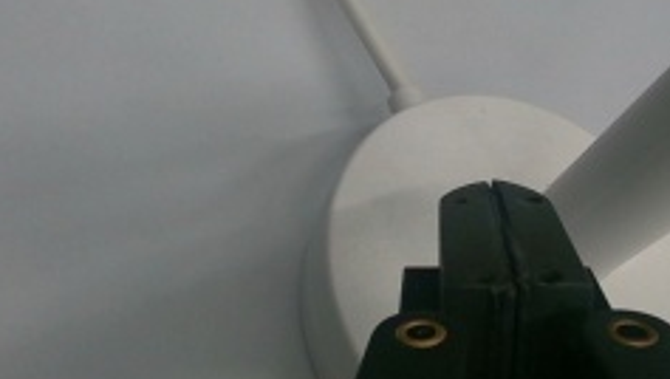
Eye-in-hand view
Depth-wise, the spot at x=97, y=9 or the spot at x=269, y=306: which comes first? The spot at x=269, y=306
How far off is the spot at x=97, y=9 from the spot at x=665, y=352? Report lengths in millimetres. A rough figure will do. 174 mm
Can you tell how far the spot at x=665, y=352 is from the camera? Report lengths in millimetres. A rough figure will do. 63 mm
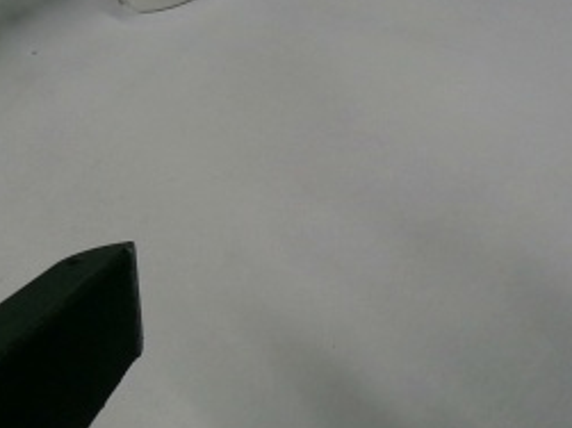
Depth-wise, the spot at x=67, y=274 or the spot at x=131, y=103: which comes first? The spot at x=67, y=274
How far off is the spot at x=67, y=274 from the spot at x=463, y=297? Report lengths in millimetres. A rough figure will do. 121 mm
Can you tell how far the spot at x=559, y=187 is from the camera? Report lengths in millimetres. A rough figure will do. 170 mm
